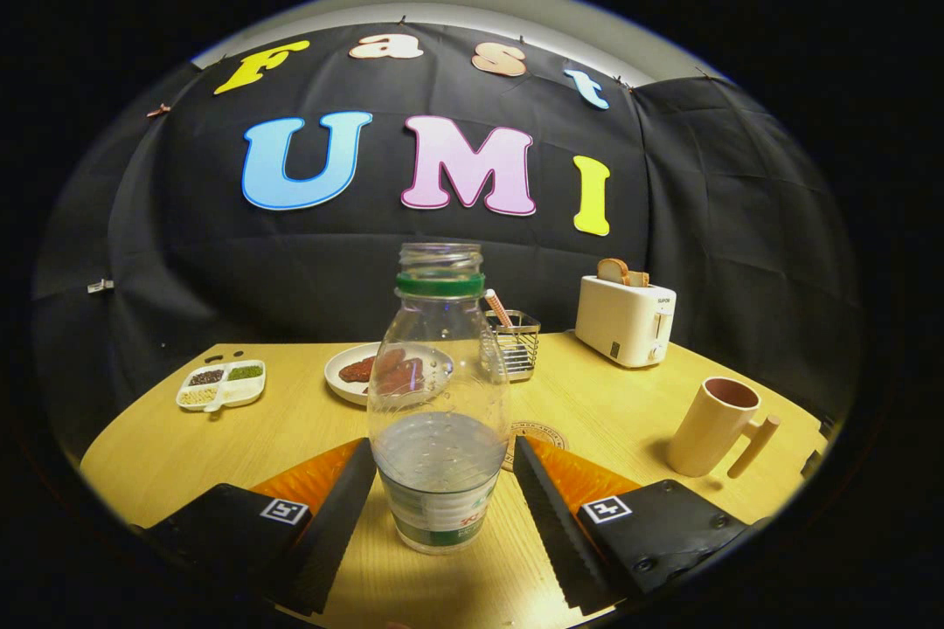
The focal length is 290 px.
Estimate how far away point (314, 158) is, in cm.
47.1
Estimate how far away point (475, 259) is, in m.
0.10
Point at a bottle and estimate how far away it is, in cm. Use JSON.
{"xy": [437, 404], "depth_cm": 9.5}
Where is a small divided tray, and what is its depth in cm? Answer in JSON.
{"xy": [211, 391], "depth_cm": 29.3}
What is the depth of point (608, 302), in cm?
48.0
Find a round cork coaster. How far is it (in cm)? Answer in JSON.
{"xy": [523, 429], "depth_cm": 29.5}
